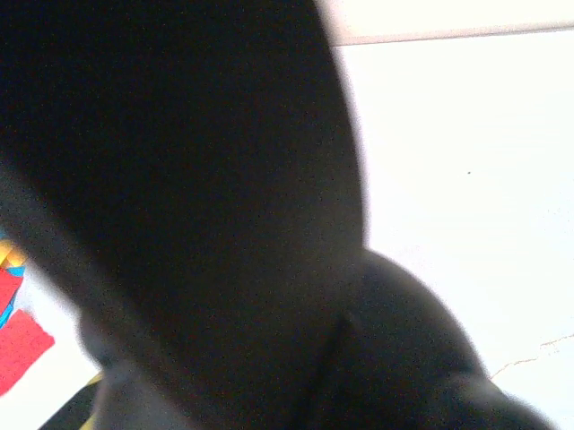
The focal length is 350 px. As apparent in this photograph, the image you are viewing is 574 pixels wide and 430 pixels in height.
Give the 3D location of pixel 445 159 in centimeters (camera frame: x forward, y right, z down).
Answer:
(34.7, 15.8, -5.5)

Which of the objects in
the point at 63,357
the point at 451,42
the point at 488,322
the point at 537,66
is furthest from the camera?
the point at 451,42

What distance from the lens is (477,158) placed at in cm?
34.3

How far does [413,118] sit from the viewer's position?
38.4 cm

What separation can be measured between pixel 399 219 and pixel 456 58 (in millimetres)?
251

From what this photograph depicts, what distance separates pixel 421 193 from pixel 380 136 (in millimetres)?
83

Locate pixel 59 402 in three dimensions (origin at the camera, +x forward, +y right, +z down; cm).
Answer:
(26.9, -17.4, 14.5)

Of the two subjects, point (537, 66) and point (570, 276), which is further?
point (537, 66)

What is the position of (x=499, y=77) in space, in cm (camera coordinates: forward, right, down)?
(40.2, 24.7, -15.9)

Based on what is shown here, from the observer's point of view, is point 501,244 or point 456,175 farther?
point 456,175

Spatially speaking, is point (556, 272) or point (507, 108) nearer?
point (556, 272)

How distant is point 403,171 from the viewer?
13.63 inches

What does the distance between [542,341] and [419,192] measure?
0.150 meters

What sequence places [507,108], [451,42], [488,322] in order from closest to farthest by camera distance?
[488,322], [507,108], [451,42]

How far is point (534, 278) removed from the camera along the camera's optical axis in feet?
0.894

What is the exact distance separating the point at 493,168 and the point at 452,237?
91mm

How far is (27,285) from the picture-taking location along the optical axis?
33.2 cm

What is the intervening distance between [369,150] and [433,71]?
0.500ft

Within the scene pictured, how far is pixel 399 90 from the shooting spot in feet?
1.352

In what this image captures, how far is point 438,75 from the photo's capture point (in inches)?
16.45

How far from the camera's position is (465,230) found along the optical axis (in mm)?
303

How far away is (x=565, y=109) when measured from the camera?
36.3 centimetres

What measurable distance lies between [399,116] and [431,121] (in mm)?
34
